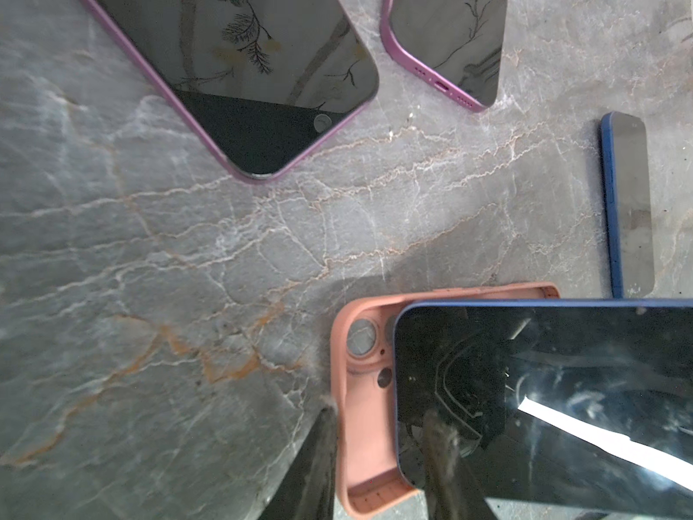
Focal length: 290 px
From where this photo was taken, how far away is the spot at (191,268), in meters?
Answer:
0.095 meters
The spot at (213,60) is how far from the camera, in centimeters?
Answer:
9.3 centimeters
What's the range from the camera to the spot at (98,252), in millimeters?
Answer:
87 millimeters
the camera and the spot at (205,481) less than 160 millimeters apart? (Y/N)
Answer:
Y
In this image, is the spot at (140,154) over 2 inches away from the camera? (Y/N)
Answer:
Y
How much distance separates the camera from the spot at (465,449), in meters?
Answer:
0.105 meters
